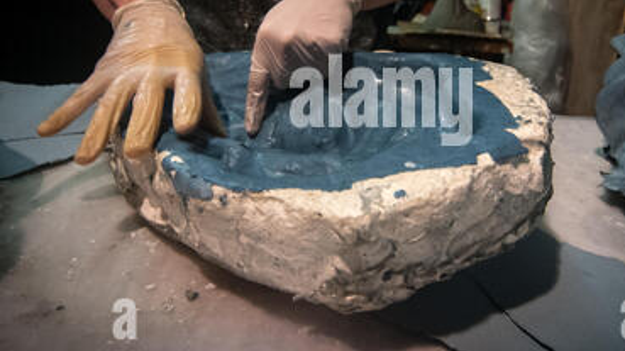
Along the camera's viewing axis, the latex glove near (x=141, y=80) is 573 mm out.
